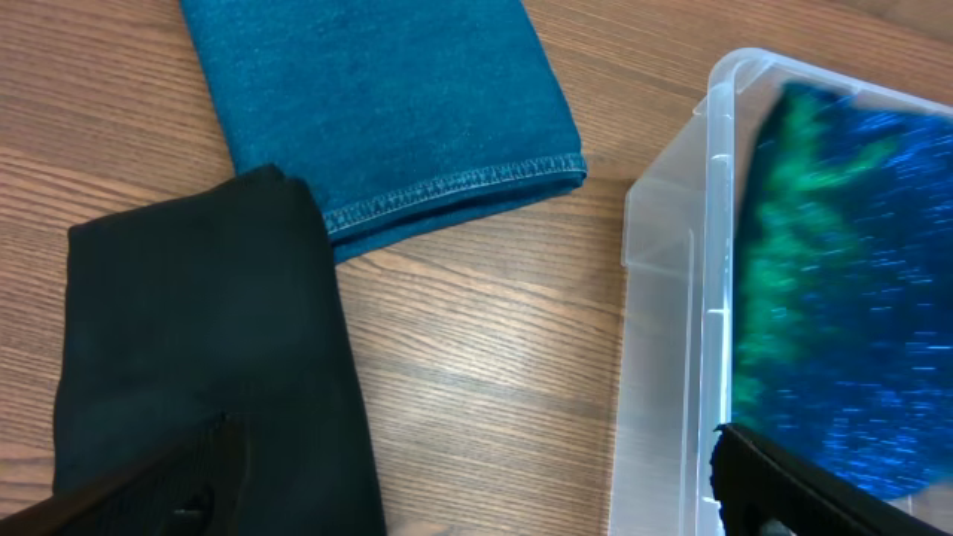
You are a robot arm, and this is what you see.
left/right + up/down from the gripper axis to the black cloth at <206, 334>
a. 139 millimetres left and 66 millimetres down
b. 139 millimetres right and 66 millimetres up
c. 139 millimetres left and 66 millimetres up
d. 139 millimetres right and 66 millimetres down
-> a
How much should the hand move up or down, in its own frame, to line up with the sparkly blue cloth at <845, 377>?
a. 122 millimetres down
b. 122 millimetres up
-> a
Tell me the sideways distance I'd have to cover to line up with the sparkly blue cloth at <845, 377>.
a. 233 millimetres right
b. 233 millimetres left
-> a
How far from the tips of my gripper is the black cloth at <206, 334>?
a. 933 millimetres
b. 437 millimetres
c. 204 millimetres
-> c
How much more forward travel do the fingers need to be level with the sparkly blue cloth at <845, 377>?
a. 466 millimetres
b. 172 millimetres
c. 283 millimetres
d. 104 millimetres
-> b
